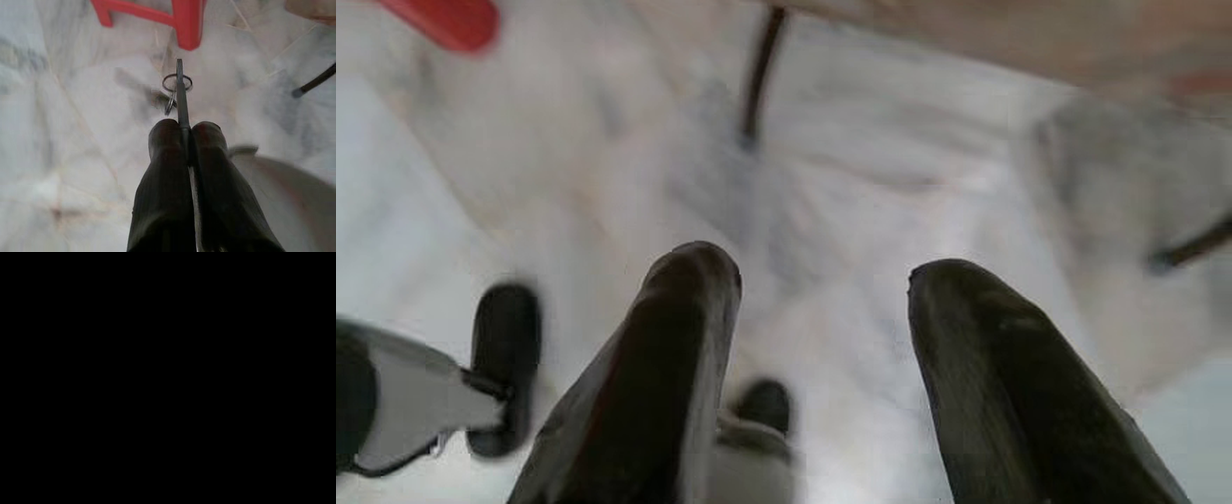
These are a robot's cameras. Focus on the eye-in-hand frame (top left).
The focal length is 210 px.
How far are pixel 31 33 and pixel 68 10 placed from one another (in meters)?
0.152

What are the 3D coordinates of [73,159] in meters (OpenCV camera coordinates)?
(-0.322, 0.117, 0.715)

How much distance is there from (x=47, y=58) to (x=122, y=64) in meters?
0.265

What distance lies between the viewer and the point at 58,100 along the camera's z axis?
0.716 metres

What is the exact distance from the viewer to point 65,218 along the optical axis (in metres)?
0.725

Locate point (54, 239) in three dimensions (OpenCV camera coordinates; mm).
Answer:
(-397, 402, 733)

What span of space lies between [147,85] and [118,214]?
1.431 feet

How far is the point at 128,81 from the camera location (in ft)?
2.266

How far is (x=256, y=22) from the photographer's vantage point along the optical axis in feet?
2.160

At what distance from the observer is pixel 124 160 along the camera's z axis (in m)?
0.697

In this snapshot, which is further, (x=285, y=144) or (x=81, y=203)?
(x=81, y=203)

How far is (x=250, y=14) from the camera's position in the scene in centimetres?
66.0

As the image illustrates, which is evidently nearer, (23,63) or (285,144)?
(285,144)

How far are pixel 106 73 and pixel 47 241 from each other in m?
0.617

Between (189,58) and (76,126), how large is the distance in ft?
1.424

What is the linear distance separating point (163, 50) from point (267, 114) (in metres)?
0.382

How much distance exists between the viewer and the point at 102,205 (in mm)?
708

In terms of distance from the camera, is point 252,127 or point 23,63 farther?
point 23,63

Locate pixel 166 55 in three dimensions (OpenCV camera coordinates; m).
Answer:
(-0.007, -0.219, 0.678)

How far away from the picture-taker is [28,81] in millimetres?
728

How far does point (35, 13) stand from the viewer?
28.28 inches
